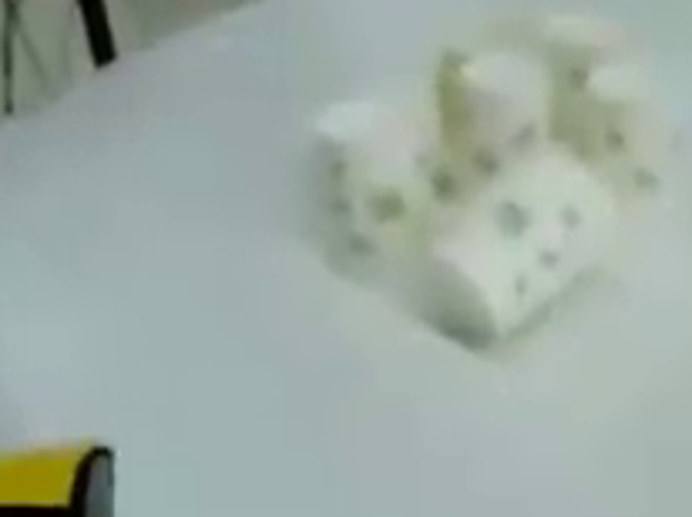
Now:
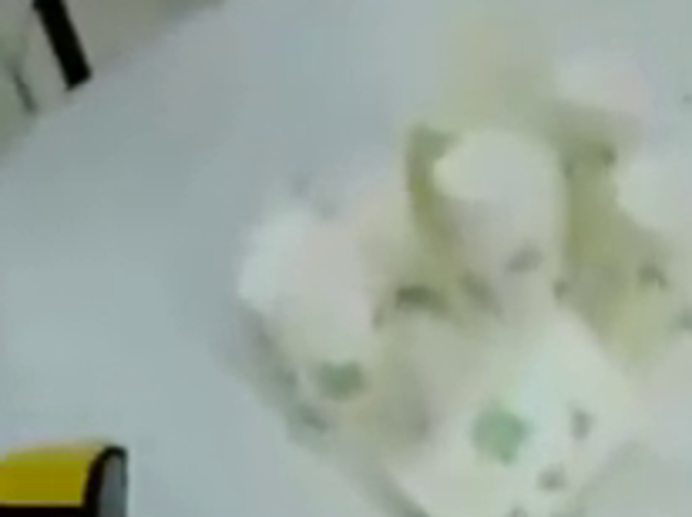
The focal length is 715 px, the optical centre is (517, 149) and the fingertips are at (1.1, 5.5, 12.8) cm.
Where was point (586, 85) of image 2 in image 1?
[575, 32]
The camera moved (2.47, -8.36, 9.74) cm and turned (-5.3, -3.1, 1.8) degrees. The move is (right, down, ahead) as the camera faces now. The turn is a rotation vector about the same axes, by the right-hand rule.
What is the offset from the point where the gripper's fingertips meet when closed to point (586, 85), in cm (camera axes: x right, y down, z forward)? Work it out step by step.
In image 1: (575, 32)
Lens distortion: small
With the camera's turn undone = (575, 32) rotated by (5.3, 3.1, -1.8) degrees = (611, -40)
Parallax in y = -40 - 85 = -125 px
Pixels from centre = -40 - 149 = -189 px
Depth = (focal length * move down - pixels from centre * move ahead) / parallax = (715 * (-8.36) - (-189) * 9.74) / (-125) = (-5977.4 - (-1840.86)) / (-125) = -4136.54 / (-125) = 33.1 cm
Right of the camera = (x - centre x) * depth / focal length = (586 - 517) * 33.1 / 715 = 3.2 cm
Down from the camera = (y - centre y) * depth / focal length = (85 - 149) * 33.1 / 715 = -3.0 cm
From the fingertips = (right, down, depth) - fingertips = (3.2, -3.0, 33.1) - (1.1, 5.5, 12.8) = (2.1, -8.5, 20.3) cm
Between the fingers? no
